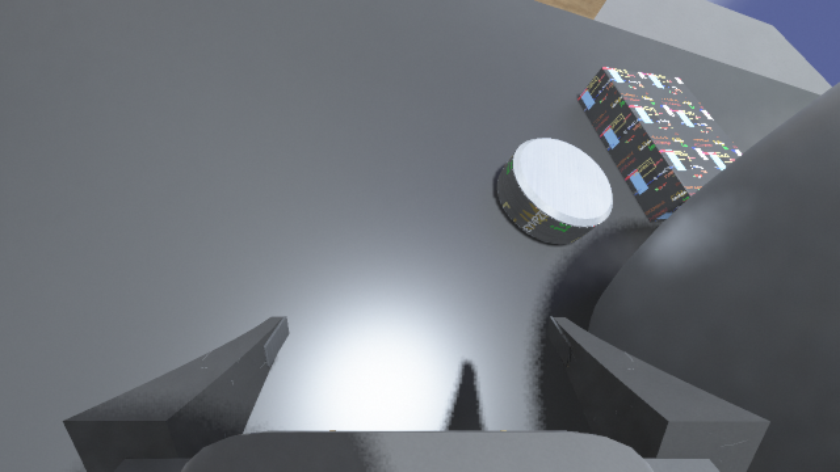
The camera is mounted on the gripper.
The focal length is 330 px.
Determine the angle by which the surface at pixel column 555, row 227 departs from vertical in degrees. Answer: Approx. 1°
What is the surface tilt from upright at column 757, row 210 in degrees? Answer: Approx. 4°
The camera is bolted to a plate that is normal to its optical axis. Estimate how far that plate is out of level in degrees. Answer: Approx. 33°
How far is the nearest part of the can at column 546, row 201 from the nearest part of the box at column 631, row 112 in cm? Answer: Approx. 6.6cm
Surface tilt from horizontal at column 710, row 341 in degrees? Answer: Approx. 83°
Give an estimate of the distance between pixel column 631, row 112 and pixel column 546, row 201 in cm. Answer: Approx. 16.9cm
